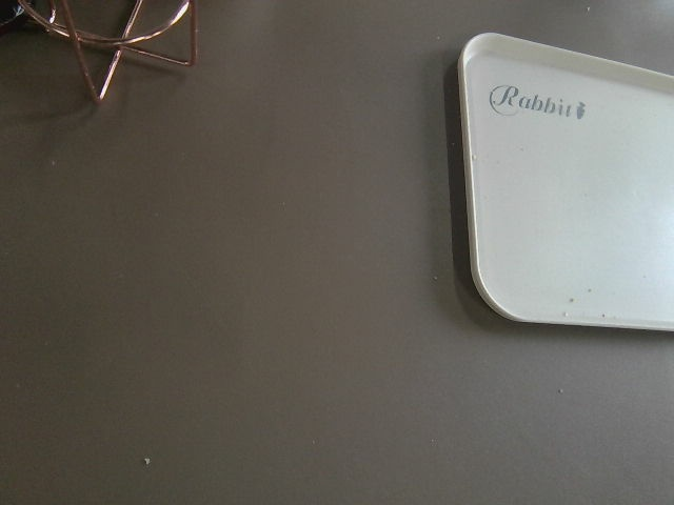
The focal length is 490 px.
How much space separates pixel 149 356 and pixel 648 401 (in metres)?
0.321

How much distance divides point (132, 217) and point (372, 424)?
178 millimetres

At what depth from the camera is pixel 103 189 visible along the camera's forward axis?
10.81 inches

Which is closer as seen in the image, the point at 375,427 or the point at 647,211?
the point at 375,427

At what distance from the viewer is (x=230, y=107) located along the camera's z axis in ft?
1.017

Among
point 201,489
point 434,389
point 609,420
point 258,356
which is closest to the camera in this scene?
point 201,489

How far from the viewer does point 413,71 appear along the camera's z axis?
0.358 metres

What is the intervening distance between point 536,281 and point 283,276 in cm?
17.3

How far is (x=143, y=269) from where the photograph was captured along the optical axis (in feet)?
0.879

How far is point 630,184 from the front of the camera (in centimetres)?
38.2

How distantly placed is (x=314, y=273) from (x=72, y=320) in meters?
0.132

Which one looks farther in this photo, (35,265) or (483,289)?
(483,289)

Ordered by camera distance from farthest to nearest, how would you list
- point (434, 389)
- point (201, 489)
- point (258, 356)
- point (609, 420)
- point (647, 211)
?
point (647, 211), point (609, 420), point (434, 389), point (258, 356), point (201, 489)

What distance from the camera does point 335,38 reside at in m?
0.347

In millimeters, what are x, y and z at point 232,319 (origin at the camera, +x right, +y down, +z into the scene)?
(-59, 36, 273)

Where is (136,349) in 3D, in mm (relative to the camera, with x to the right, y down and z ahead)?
(-105, 49, 255)

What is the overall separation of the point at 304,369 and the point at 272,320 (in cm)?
3.3

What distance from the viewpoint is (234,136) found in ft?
1.001

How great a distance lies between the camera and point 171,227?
0.278 m

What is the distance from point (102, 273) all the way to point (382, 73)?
229 mm

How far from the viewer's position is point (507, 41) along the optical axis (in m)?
0.380

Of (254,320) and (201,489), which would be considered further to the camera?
(254,320)

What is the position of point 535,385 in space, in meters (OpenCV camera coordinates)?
(0.126, 0.083, 0.311)
